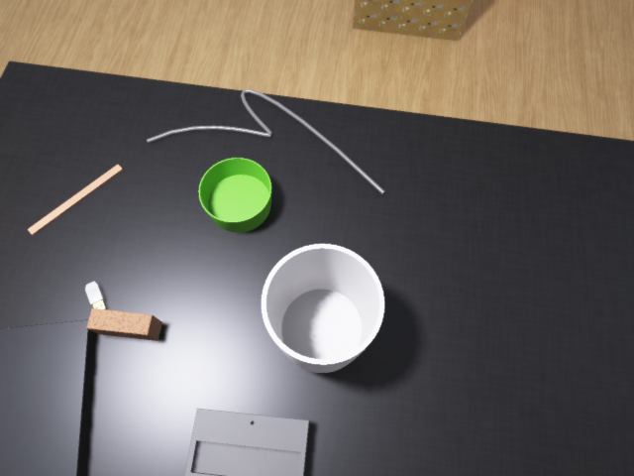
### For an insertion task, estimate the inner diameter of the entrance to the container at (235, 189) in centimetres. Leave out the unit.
8.6

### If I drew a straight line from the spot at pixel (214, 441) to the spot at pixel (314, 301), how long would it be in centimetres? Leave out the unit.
18.5

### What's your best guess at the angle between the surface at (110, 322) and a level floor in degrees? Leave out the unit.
0

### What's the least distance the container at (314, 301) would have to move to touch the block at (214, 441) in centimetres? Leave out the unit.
5.0

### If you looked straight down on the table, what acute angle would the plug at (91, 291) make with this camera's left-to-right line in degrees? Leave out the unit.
62

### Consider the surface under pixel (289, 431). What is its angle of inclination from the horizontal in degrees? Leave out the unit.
0

